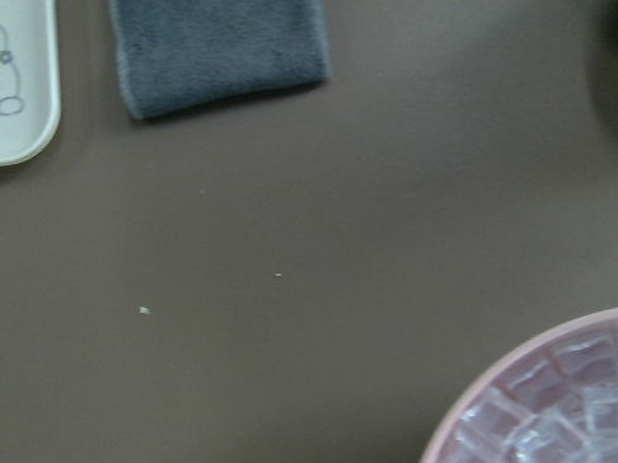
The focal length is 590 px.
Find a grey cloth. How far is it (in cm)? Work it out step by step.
Location: (188, 54)
Endpoints: (117, 60), (325, 34)
Apparent span = √((325 − 117)² + (60 − 34)²) = 210 px
Real span ≈ 12.4 cm
Distance = focal length × real span ÷ apparent span = 590 × 12.4 ÷ 210 = 34.8 cm
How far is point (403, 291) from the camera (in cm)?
32.3
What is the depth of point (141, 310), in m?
0.349
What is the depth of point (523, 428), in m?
0.251
